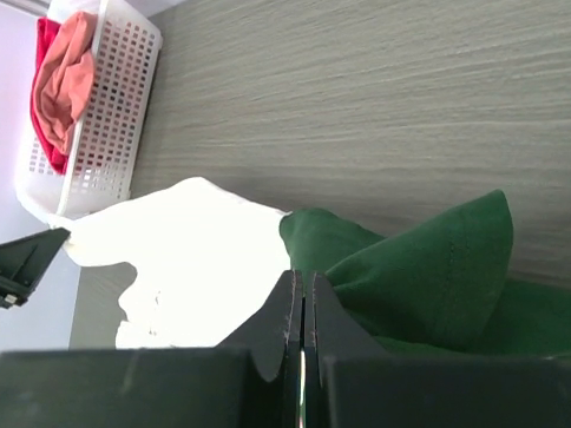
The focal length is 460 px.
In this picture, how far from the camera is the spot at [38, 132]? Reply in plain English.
The camera is 0.622 meters from the spot at [38, 132].
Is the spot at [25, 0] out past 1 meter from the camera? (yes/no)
no
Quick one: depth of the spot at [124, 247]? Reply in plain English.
It's roughly 0.554 meters from the lens.
